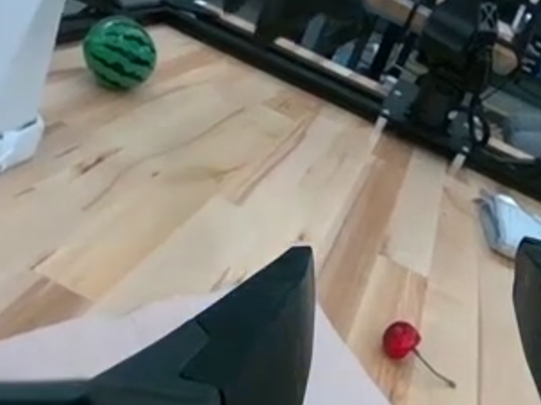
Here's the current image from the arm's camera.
Side to side, the width of the green striped ball located at (120, 52) is about 59 mm.
